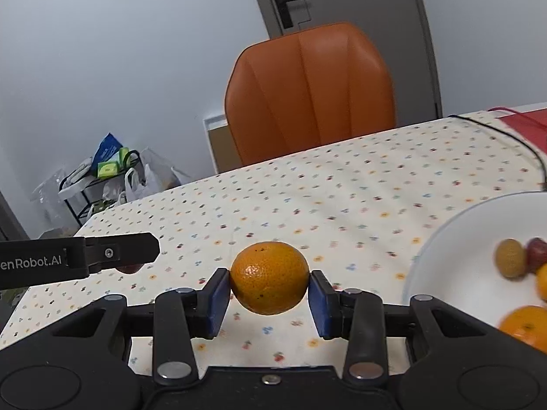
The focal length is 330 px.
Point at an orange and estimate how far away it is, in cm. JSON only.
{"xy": [269, 278], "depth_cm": 12.6}
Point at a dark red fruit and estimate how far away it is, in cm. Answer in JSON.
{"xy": [539, 254], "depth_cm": 16.6}
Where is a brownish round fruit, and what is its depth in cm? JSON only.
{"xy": [509, 258], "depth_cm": 17.8}
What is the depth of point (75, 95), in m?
1.815
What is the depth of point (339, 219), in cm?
32.3
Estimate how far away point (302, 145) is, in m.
0.988
